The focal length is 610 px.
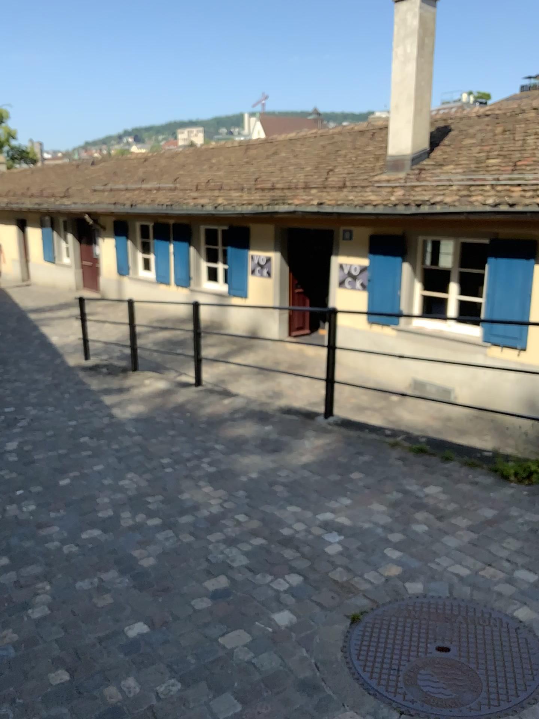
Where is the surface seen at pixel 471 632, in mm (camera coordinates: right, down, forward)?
(774, 1057, 2338)

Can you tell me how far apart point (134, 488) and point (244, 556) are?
1244mm

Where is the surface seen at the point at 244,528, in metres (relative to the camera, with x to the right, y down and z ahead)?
(-0.15, 0.95, 3.37)

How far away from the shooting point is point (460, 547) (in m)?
3.00

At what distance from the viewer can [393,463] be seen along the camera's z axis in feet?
13.9

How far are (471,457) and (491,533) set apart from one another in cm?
110

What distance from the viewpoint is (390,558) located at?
2.93 meters

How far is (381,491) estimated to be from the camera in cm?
376

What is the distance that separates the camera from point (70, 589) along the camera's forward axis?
9.27 ft

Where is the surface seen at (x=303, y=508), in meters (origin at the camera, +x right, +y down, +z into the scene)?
(0.19, 0.89, 3.59)

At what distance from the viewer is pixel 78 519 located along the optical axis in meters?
3.58

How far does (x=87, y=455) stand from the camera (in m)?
4.75

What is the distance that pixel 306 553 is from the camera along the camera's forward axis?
9.98 feet

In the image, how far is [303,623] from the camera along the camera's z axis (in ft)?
8.06

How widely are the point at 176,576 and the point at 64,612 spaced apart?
20.4 inches

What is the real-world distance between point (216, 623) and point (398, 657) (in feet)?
2.44
